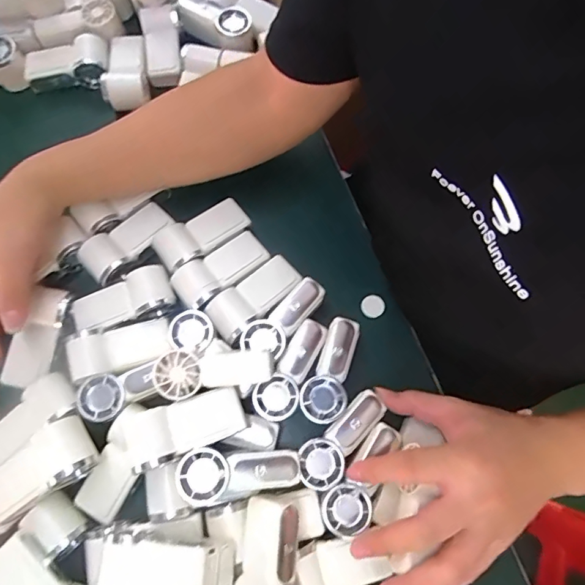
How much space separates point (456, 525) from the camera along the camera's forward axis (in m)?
0.319

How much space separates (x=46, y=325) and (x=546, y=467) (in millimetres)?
429

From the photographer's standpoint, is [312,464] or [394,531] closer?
[394,531]

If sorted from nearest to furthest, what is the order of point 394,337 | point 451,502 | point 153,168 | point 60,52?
point 451,502
point 153,168
point 394,337
point 60,52

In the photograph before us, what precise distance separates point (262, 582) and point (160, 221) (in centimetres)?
32.2

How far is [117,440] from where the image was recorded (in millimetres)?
391

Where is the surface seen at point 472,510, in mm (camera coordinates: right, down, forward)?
(126, 154, 320)

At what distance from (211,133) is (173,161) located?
0.042 metres

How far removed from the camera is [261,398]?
0.391 metres

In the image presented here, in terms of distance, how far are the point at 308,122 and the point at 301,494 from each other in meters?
0.331

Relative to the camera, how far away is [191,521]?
1.222 feet

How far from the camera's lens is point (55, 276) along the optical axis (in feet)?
1.456

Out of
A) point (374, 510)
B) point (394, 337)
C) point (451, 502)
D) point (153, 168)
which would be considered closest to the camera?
point (451, 502)

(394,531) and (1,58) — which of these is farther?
(1,58)

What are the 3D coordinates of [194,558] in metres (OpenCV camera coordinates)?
(-0.067, 0.183, 0.313)

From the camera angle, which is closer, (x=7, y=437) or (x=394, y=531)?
(x=394, y=531)

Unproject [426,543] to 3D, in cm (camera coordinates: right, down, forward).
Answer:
(9.4, 17.6, 31.8)

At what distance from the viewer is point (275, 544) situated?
334 millimetres

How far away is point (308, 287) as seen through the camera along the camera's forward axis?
42.0 cm

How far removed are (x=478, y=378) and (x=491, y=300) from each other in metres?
0.072

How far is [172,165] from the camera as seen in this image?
41.4cm

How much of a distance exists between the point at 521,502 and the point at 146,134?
1.347 feet

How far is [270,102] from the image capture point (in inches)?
15.95
